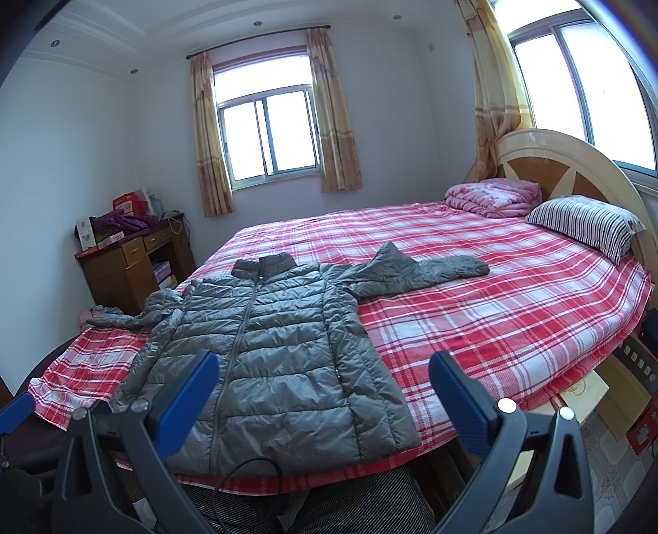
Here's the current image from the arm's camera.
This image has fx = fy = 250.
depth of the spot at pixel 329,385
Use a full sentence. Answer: In this image, the depth of the spot at pixel 329,385 is roughly 0.28 m.
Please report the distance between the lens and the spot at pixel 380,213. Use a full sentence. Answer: Along the camera's viewing axis, the spot at pixel 380,213 is 1.48 m out.
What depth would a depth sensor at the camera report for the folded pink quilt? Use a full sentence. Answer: The folded pink quilt has a depth from the camera of 1.05 m.
